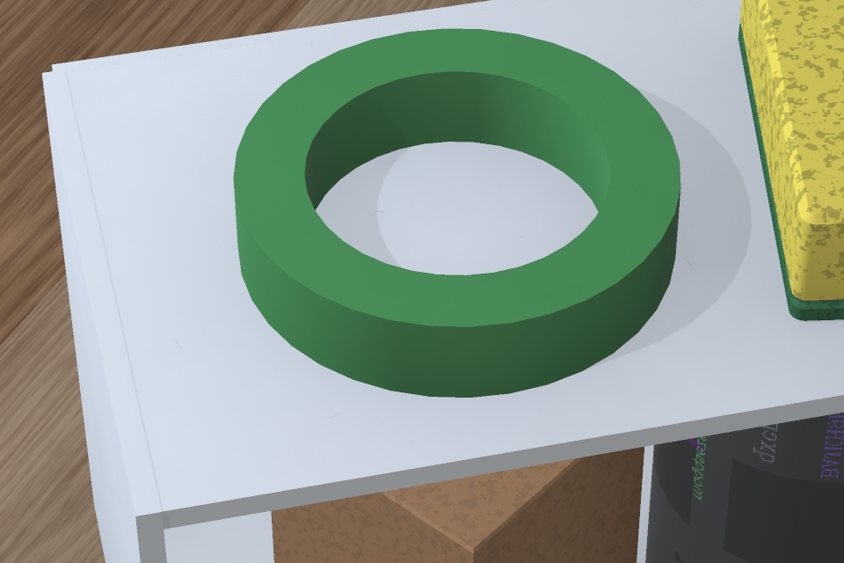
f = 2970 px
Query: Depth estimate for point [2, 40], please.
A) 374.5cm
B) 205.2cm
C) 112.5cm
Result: B
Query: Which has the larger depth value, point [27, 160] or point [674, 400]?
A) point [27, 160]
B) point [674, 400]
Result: A
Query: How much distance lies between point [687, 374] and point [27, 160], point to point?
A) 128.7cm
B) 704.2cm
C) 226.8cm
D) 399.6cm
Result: A
